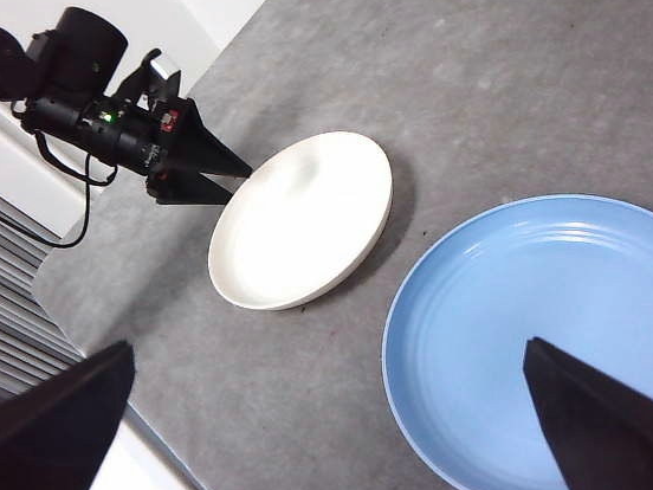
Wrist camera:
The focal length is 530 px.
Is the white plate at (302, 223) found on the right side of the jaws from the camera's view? Nope.
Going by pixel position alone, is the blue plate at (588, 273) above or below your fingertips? Above.
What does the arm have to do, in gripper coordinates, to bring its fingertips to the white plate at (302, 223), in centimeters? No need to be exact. left by 3, then down by 11, then forward by 38
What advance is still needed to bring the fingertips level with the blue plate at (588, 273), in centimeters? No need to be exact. 20
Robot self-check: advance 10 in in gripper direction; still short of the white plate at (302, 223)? Yep.
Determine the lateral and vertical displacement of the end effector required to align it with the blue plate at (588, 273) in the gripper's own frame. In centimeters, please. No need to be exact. right by 16, then down by 8
